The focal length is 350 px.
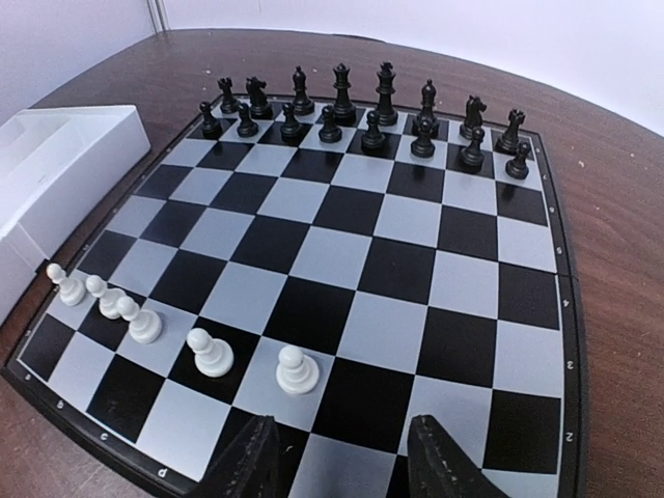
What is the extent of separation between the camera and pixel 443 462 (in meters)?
0.067

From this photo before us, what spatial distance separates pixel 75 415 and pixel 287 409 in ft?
0.321

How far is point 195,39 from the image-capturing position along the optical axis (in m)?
0.493

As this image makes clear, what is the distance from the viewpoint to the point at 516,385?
0.391 ft

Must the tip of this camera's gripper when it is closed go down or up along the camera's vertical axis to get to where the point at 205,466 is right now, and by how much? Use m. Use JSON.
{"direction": "down", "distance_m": 0.025}

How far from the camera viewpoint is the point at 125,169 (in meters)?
0.243

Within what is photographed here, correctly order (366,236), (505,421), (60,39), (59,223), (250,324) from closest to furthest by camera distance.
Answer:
(505,421)
(250,324)
(366,236)
(59,223)
(60,39)

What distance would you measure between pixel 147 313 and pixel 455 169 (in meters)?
0.186

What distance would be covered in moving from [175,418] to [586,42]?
1.657 feet

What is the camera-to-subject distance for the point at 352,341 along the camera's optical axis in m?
0.136

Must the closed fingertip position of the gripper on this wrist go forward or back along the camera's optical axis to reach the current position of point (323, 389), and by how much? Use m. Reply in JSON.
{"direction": "forward", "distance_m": 0.032}

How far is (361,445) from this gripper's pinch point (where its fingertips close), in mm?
24

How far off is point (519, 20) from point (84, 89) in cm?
62.1

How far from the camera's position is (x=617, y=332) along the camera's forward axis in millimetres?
143

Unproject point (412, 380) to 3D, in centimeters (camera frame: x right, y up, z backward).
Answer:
(2.8, -5.0, -12.4)

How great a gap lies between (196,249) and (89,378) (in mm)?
84

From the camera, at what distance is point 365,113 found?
0.821 ft

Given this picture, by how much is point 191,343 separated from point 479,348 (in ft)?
0.363

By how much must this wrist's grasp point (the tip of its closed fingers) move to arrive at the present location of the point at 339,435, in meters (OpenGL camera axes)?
(-0.001, -0.012, -0.020)

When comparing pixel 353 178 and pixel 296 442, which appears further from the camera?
pixel 353 178

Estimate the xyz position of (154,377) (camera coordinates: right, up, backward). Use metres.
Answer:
(-0.076, -0.054, -0.126)

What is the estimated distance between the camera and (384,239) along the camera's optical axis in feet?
0.557

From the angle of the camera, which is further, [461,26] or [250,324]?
[461,26]

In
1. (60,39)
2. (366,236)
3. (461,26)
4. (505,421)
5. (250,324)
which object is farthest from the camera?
(60,39)

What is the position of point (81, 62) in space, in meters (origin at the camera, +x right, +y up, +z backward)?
(-0.517, 0.371, -0.513)

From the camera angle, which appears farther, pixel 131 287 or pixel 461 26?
pixel 461 26

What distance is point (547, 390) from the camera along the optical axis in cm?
11.6
